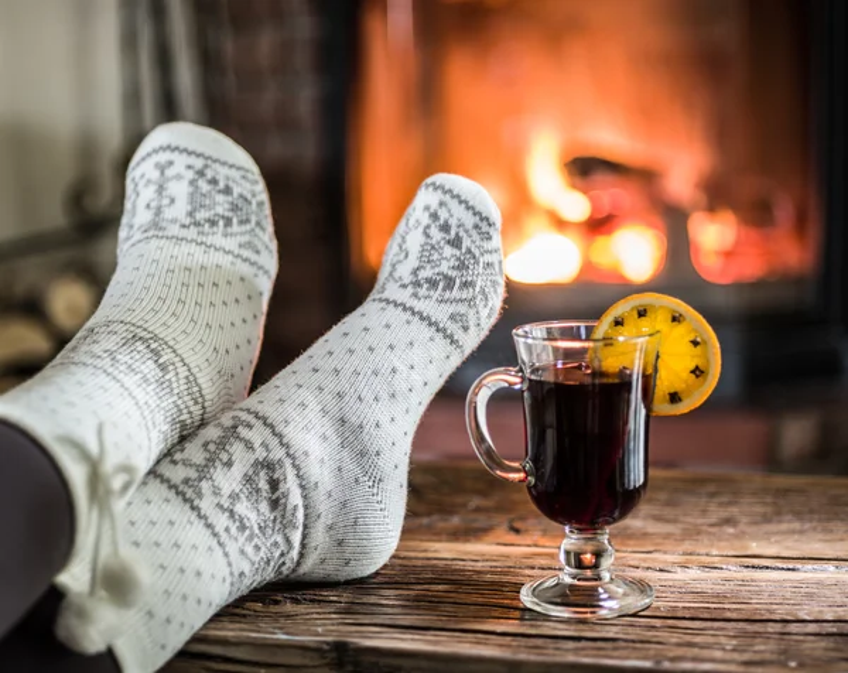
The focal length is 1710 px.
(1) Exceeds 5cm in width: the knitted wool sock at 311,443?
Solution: yep
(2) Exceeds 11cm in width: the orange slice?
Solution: nope
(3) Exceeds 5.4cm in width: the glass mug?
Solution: yep
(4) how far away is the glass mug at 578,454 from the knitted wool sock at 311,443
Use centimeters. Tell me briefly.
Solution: Estimated: 14.7cm.
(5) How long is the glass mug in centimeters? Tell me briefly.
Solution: Roughly 14.8cm at its longest.
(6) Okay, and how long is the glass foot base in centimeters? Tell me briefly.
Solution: 6.6cm or so.
